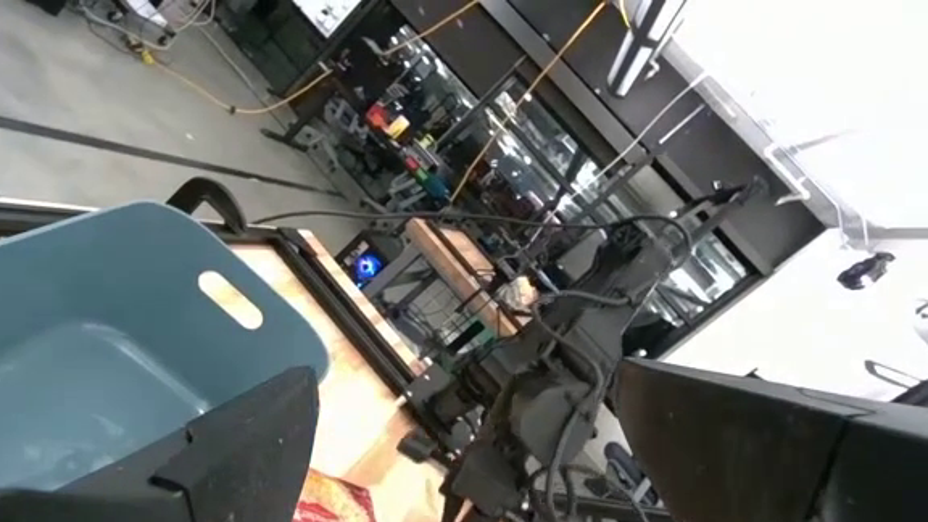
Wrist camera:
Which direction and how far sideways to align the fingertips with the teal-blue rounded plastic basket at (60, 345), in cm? left: 27.8 centimeters
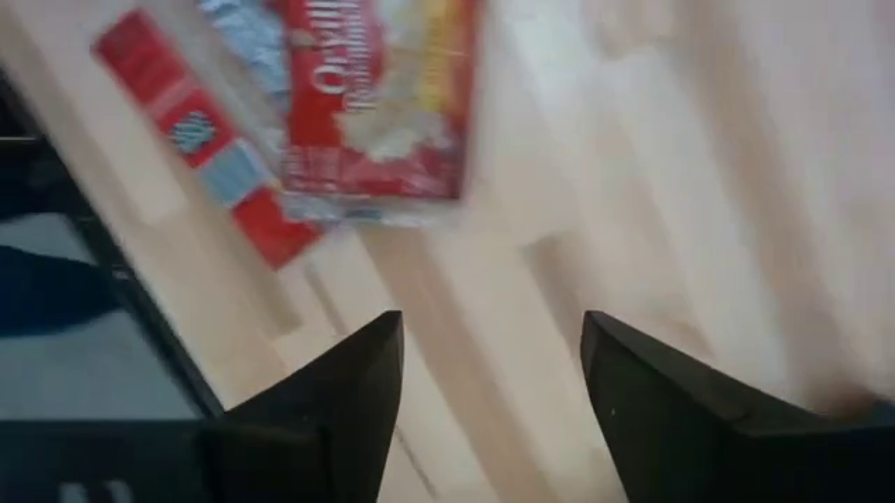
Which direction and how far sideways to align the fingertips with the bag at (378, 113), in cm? left: 5.1 centimeters
